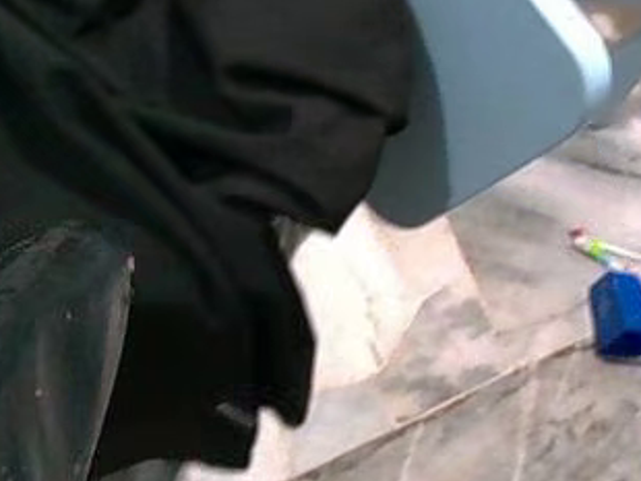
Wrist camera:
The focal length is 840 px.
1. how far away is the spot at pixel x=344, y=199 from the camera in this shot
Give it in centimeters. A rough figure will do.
38 centimeters.
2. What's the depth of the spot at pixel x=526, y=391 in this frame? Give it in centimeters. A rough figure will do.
114 centimeters.
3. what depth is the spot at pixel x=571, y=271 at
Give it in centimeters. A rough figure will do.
126 centimeters.
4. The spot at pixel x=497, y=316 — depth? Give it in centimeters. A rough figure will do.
118 centimeters.
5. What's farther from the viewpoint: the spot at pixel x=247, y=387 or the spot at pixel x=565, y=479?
The spot at pixel x=565, y=479.
